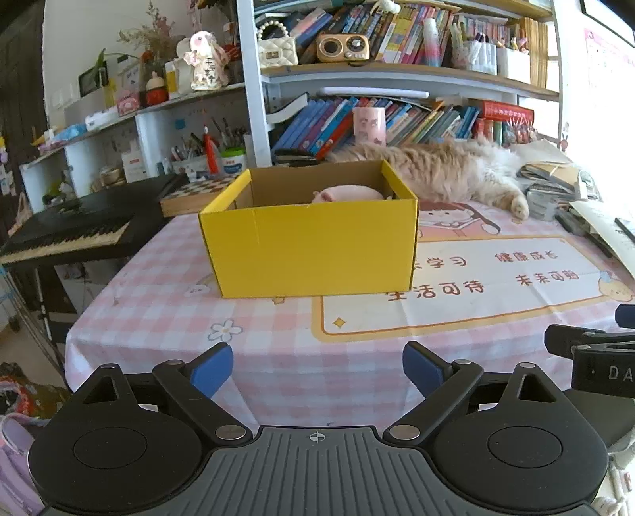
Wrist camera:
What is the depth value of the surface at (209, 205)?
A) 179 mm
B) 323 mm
B) 323 mm
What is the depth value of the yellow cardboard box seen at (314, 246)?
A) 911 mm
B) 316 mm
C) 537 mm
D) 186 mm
B) 316 mm
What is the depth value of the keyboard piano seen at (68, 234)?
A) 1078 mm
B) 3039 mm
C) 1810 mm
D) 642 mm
D) 642 mm
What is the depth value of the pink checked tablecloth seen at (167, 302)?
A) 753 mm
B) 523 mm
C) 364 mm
C) 364 mm
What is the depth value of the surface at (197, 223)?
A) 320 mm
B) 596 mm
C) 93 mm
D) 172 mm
B) 596 mm
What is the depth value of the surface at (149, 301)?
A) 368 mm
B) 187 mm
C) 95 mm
A) 368 mm
